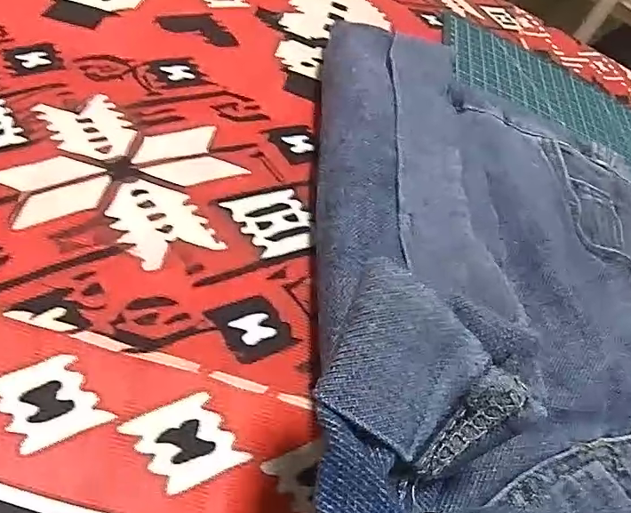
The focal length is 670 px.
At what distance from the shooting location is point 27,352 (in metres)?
0.192

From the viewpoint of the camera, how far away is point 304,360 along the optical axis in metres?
0.226

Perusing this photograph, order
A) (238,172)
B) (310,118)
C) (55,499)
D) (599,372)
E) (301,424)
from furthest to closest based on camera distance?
(310,118)
(238,172)
(599,372)
(301,424)
(55,499)

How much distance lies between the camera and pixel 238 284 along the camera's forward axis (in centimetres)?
23.7

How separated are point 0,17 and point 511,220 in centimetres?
27.0

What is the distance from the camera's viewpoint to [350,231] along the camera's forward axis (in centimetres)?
24.6

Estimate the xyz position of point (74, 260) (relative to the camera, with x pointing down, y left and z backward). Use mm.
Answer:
(-1, 83, -220)

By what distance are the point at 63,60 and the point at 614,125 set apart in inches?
14.87

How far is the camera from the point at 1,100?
0.841 ft

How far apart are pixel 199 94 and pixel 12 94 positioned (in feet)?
0.282

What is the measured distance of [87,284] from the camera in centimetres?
21.5

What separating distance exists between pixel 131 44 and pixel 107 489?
0.724 feet

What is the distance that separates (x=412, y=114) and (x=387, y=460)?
0.648ft

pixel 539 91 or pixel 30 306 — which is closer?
pixel 30 306

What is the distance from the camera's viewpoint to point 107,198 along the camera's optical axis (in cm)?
24.2

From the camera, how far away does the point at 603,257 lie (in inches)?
11.74

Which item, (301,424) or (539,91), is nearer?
(301,424)

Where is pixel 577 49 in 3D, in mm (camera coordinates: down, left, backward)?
(-192, -223, -538)

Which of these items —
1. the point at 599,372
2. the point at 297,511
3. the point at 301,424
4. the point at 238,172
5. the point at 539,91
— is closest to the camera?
the point at 297,511

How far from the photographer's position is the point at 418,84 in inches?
13.00

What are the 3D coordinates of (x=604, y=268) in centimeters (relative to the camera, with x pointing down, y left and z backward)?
(0.2, -13.6, -29.3)

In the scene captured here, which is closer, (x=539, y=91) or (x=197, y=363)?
(x=197, y=363)

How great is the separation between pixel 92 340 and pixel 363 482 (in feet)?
0.335
